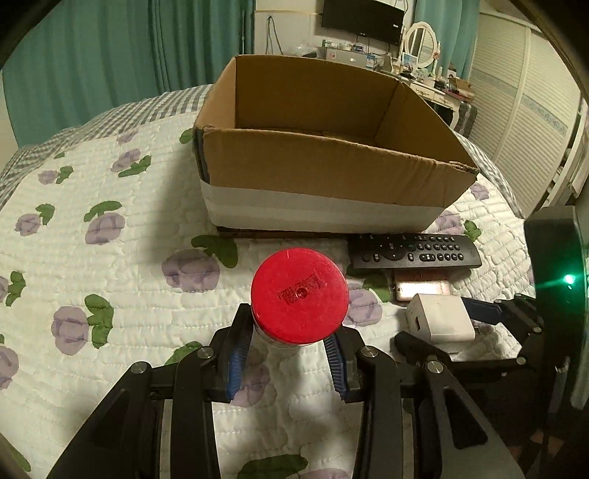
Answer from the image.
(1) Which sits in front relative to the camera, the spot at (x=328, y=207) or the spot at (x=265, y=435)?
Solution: spot at (x=265, y=435)
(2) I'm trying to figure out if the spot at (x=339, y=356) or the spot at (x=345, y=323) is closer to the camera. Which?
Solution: spot at (x=339, y=356)
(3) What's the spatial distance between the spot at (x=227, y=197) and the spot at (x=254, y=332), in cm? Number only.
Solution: 9.2
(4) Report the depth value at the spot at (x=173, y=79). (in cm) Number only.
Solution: 145.6
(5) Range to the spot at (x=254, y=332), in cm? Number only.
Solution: 14.6
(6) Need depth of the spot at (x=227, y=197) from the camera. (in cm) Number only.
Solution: 14.4
